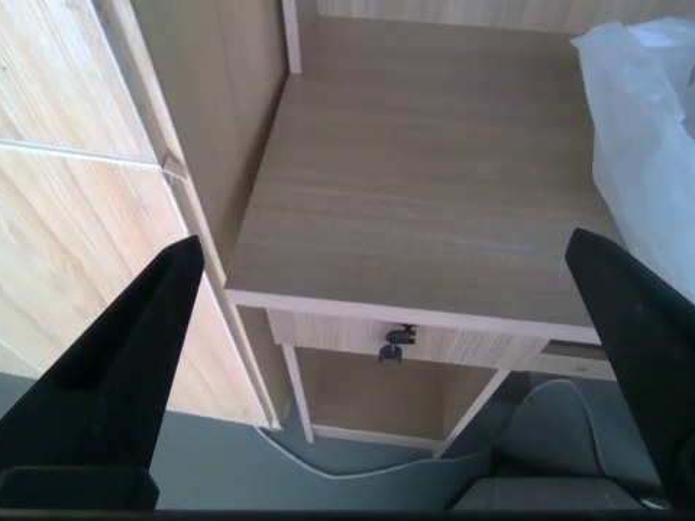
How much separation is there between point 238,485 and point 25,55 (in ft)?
2.981

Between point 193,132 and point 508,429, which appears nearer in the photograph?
point 193,132

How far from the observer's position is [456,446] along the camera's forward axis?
1042 millimetres

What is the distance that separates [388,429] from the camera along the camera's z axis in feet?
3.111

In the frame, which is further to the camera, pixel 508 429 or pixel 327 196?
pixel 508 429

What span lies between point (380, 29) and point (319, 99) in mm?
178

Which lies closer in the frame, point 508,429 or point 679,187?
point 679,187

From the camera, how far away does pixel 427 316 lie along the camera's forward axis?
43.3 cm

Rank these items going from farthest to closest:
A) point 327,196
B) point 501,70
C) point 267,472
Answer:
1. point 267,472
2. point 501,70
3. point 327,196

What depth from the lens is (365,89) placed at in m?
0.609

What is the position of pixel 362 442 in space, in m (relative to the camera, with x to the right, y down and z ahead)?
(0.034, 0.399, 1.042)

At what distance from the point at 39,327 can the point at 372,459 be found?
688 millimetres

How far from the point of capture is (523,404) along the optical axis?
3.590 ft

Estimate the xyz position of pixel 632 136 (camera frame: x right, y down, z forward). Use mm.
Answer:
(215, -93, 366)

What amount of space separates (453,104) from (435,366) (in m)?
0.596

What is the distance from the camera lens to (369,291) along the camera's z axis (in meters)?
0.436

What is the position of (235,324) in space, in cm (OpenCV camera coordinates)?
(-14.3, 8.4, 61.2)

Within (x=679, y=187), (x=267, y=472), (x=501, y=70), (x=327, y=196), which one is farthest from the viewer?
(x=267, y=472)

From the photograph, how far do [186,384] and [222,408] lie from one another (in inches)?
4.90

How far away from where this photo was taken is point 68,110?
0.337m

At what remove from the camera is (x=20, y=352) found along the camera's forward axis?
0.840 meters

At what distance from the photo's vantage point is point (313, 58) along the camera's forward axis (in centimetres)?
64.2

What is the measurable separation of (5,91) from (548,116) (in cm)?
55.2
